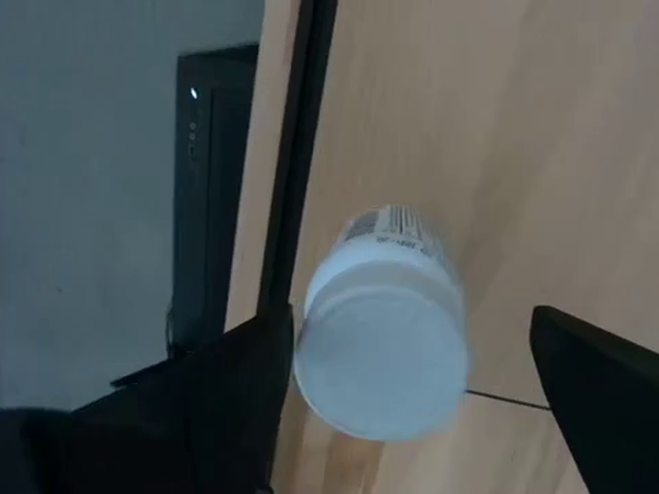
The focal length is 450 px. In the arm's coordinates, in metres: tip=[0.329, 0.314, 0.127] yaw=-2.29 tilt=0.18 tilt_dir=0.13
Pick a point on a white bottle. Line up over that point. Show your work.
White bottle: pixel (382, 325)
Going straight down, the gripper lands at: (423, 328)
Gap right in the picture ≈ -0.009 m
Gap up in the picture ≈ 0.003 m
Picture right, in the arm's axes = (cos(yaw), sin(yaw)) = (cos(-2.29), sin(-2.29)) = (-0.659, -0.752)
Picture up, in the arm's axes = (-sin(yaw), cos(yaw)) = (0.752, -0.659)
Move = gap right · picture right + gap up · picture up = -0.009 · (-0.659, -0.752) + 0.003 · (0.752, -0.659) = (0.008, 0.005) m
Target = tip + move = (0.329, 0.314) + (0.008, 0.005) = (0.337, 0.319) m
Length of the move = √(0.008² + 0.005²) = 0.009 m
Lined up before moving (within 0.02 m)? 0.009 < 0.02, so yes
